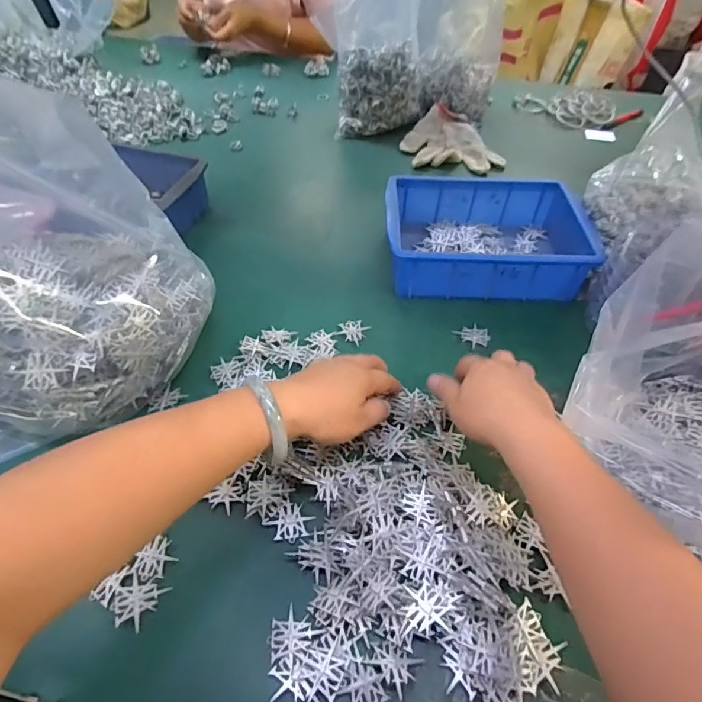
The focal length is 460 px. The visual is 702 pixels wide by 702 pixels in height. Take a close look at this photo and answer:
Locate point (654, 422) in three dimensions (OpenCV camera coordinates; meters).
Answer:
(0.263, 0.062, 0.397)

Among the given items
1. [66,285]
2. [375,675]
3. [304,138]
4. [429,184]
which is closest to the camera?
[375,675]

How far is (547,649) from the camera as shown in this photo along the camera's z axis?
1.063ft

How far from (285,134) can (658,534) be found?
830mm

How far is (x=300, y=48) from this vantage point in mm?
1148

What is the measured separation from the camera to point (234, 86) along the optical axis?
947mm

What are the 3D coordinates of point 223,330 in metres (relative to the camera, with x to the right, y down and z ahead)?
(-0.148, -0.024, 0.531)

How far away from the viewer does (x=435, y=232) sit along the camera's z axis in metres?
0.627

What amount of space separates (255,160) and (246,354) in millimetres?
447

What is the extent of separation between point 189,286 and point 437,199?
36.3 centimetres

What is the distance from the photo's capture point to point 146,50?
1024 millimetres

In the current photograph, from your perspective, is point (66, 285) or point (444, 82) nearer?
point (66, 285)

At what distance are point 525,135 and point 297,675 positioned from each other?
37.76 inches

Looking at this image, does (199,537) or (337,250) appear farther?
(337,250)

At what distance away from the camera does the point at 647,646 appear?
23.3cm

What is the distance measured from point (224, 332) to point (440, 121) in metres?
0.585

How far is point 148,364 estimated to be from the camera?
0.437 m

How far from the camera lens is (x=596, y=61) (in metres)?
1.851

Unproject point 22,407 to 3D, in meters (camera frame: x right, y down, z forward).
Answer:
(-0.283, 0.049, 0.394)

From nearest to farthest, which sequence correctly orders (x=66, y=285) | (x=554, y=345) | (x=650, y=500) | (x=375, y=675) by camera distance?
(x=375, y=675), (x=650, y=500), (x=66, y=285), (x=554, y=345)

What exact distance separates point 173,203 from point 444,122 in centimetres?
51.8

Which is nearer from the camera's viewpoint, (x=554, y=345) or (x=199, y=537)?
(x=199, y=537)

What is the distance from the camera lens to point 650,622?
23.5 cm
